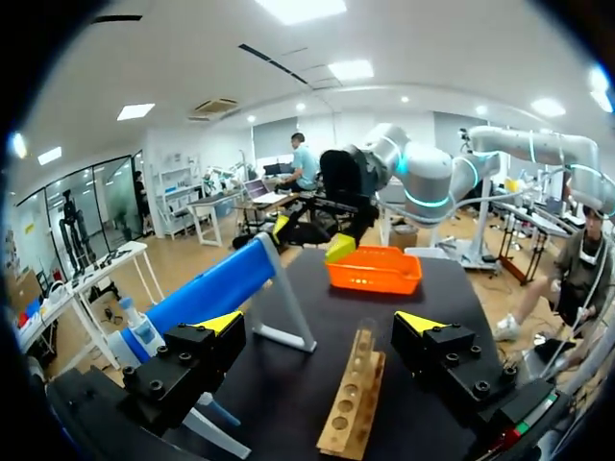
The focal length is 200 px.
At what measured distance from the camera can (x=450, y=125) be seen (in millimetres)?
3812

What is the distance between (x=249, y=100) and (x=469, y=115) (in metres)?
5.332

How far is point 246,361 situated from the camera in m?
0.380

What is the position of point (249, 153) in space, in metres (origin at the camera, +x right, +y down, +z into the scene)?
(-2.197, -2.810, 5.921)

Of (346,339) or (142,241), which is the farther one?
(142,241)

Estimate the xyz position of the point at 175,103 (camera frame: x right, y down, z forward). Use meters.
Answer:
(-2.410, -2.325, 2.229)

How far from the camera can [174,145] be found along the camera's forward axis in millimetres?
3456

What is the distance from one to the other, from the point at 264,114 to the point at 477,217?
18.671ft

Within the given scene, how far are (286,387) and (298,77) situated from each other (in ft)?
11.978

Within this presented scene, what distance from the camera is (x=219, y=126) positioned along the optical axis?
174.38 inches

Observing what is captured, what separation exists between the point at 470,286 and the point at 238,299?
69.6cm

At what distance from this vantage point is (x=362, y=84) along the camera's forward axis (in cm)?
286.4

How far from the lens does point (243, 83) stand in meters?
2.371

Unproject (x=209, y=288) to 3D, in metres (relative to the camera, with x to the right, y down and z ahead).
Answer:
(-0.139, 0.062, 0.231)

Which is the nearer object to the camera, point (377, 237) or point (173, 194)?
point (377, 237)

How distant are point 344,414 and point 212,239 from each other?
3.654 meters

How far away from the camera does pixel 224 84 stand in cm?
224.3

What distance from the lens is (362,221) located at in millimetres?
268

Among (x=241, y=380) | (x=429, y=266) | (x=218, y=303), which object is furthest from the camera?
(x=429, y=266)

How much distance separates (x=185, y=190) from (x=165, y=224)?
2.985 ft

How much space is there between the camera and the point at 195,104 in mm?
2638

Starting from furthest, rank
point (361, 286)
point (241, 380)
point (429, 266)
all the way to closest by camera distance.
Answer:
1. point (429, 266)
2. point (361, 286)
3. point (241, 380)
